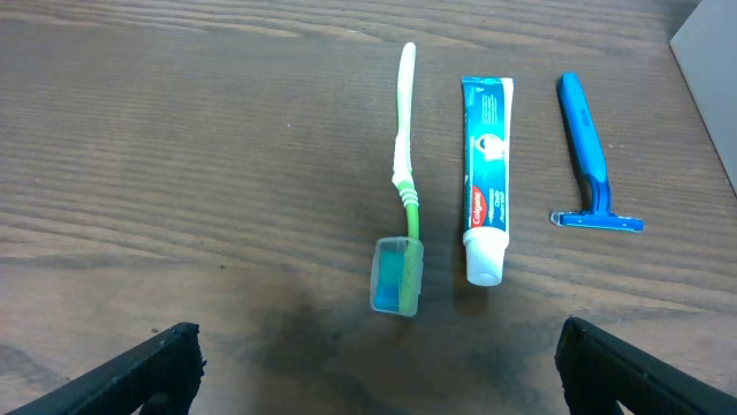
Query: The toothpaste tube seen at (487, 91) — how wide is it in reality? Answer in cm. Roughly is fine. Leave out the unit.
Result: 2
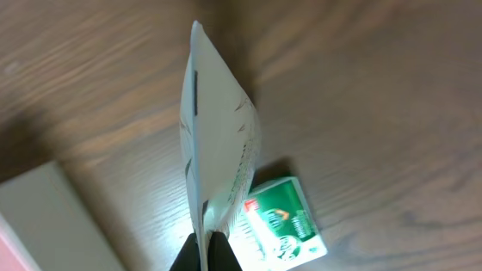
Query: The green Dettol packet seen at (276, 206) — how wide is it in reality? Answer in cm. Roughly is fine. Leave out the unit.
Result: 5
